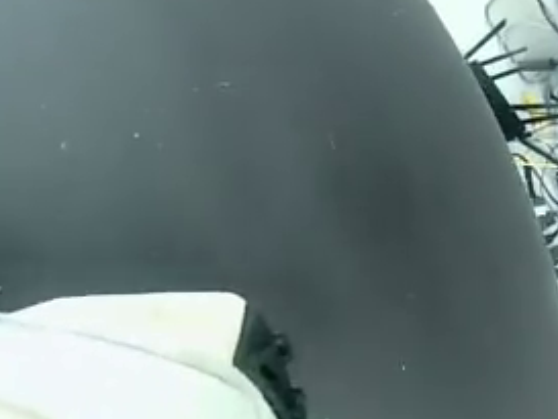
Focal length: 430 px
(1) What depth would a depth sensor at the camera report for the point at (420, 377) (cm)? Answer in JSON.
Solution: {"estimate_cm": 22.0}
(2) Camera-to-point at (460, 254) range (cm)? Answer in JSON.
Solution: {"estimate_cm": 22.7}
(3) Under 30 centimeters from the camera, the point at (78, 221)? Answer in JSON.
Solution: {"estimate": true}
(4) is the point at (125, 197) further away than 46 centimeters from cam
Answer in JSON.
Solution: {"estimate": false}
